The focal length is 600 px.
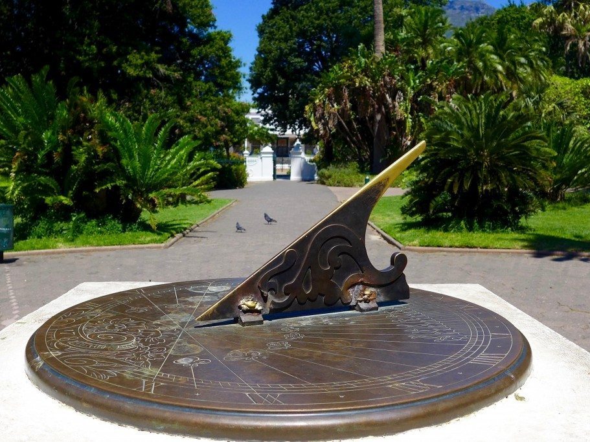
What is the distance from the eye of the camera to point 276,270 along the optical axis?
474 centimetres

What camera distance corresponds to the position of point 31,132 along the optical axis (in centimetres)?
1140

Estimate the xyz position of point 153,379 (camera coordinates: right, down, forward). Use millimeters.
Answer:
(-870, 973, 3641)

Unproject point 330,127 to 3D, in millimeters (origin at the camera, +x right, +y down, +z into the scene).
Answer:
(2068, -5454, 34581)

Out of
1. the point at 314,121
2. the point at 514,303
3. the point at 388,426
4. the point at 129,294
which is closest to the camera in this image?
the point at 388,426

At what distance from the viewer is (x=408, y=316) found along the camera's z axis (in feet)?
16.9

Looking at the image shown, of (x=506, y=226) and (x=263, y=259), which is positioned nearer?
(x=263, y=259)

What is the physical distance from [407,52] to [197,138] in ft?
46.7

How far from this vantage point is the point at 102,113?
1184 cm

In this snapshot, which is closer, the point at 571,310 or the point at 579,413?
the point at 579,413

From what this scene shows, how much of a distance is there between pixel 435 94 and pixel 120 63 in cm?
1614

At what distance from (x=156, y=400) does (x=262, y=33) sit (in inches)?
1975

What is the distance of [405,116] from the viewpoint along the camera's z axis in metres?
32.3

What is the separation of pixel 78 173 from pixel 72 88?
7.05ft

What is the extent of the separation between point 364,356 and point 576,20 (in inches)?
1220

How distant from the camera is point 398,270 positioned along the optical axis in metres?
5.36

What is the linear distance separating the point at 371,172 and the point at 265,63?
16.3 metres

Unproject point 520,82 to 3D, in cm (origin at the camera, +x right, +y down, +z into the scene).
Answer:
(1204, -741, 3190)

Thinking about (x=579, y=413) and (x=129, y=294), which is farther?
(x=129, y=294)

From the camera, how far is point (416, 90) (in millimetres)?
31960

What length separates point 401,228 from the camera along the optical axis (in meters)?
14.2

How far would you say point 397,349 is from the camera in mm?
4201

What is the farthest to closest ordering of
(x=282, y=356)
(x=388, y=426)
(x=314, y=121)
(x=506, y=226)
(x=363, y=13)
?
(x=363, y=13)
(x=314, y=121)
(x=506, y=226)
(x=282, y=356)
(x=388, y=426)
